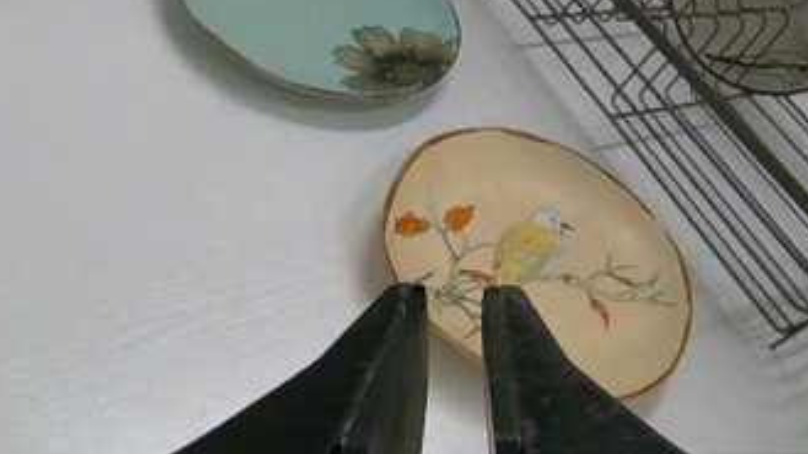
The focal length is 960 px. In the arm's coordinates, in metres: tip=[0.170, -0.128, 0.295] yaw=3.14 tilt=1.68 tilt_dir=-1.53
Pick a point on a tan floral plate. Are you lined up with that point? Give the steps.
Tan floral plate: pixel (536, 258)
Spot straight below the gripper: below the image
Gap right in the image ≈ 0.149 m
Gap up in the image ≈ 0.291 m
Image right, in the arm's axes = (cos(yaw), sin(yaw)) = (cos(3.14), sin(3.14)) = (-1.000, 0.002)
Image up, in the arm's axes = (-sin(yaw), cos(yaw)) = (-0.002, -1.000)
Move = gap right × image right + gap up × image up = 0.149 × (-1.000, 0.002) + 0.291 × (-0.002, -1.000) = (-0.150, -0.291) m
Target = tip + move = (0.170, -0.128) + (-0.150, -0.291) = (0.020, -0.419) m
Distance to move = √((-0.150)² + (-0.291)²) = 0.327 m
Lined up (within 0.02 m)? 0.327 ≥ 0.02, so no
